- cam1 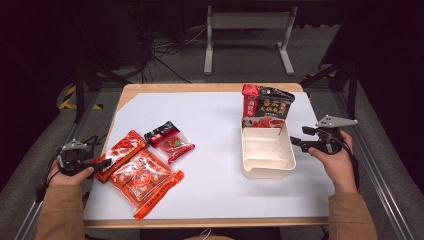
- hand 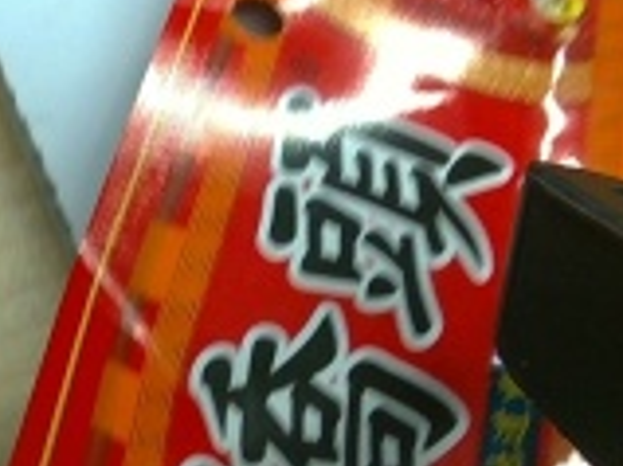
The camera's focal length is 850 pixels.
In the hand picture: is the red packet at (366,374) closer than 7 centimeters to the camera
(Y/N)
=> N
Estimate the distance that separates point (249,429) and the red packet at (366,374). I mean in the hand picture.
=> 1.7 centimeters
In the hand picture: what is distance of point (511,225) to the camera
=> 12.2 centimeters
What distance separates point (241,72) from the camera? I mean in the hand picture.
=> 11.8 centimeters
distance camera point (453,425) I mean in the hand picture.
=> 10.8 centimeters
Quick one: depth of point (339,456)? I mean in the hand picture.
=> 10.2 centimeters
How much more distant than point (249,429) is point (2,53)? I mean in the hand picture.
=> 2.2 centimeters
